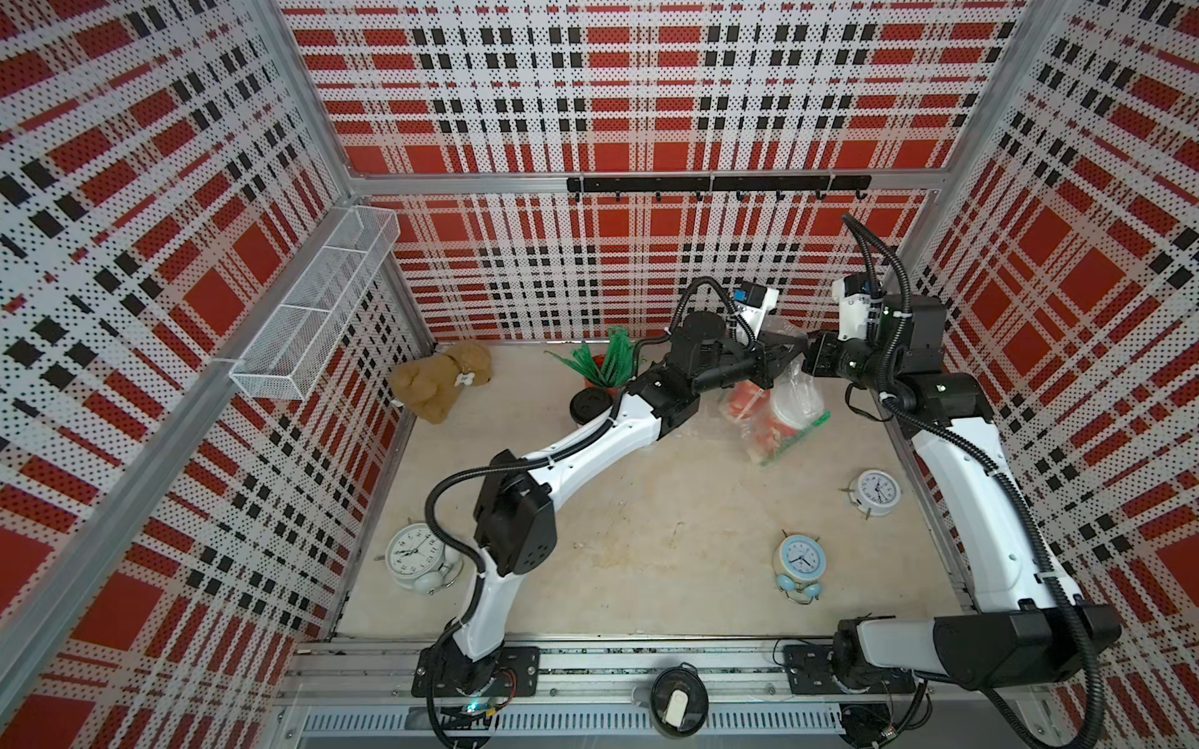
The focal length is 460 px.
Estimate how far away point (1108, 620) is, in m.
0.378
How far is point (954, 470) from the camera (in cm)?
45.6
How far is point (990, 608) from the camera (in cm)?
41.5
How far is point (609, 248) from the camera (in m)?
1.062
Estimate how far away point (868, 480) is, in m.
0.927
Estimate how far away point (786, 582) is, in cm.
80.8
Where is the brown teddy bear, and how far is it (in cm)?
(429, 385), 98.5 cm
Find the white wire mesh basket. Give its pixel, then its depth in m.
(296, 343), 0.716 m
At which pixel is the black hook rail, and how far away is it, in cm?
(819, 183), 89.3 cm
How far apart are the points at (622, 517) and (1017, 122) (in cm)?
99.0
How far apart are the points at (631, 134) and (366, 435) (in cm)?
83.1
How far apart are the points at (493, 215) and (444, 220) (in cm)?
10.8
